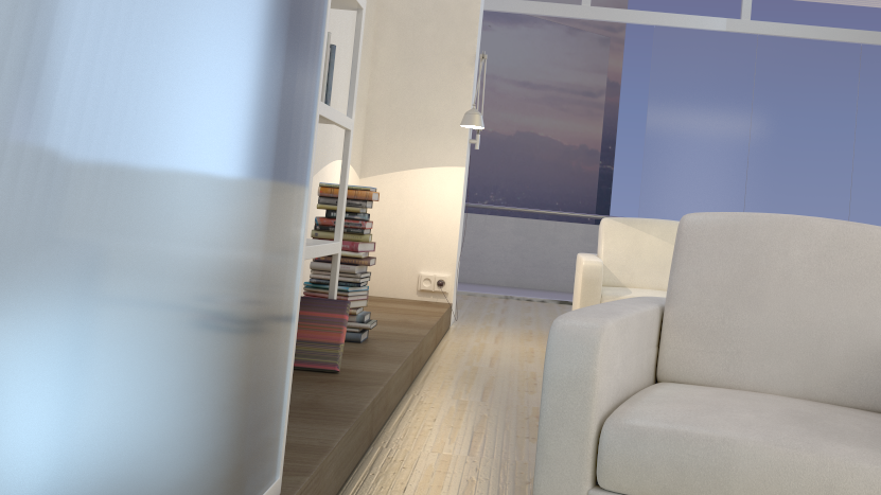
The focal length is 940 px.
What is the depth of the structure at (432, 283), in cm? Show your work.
Edges: (417, 281), (450, 284)
Real span ≈ 22.2 cm
Span in pixels = √((450 − 417)² + (284 − 281)²) = 33 px
Depth = focal length × real span / span in pixels = 940 × 22.2 / 33 = 632.4 cm
